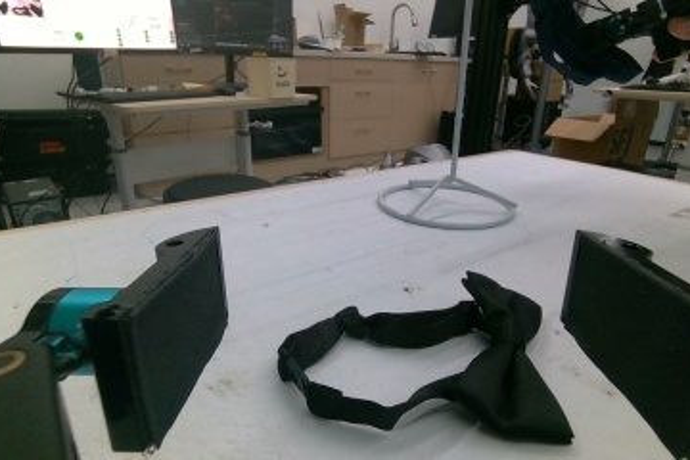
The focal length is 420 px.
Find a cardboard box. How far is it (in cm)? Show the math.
Location: (602, 138)
Endpoints: (552, 123), (649, 136)
Apparent span = √((649 - 552)² + (136 - 123)²) = 98 px
Physical span ≈ 51.4 cm
Depth = focal length · physical span / apparent span = 420 · 51.4 / 98 = 220.3 cm
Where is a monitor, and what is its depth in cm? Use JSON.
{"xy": [25, 25], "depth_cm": 125.4}
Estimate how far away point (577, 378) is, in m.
0.195
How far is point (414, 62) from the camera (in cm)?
311.0
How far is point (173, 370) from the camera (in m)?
0.072
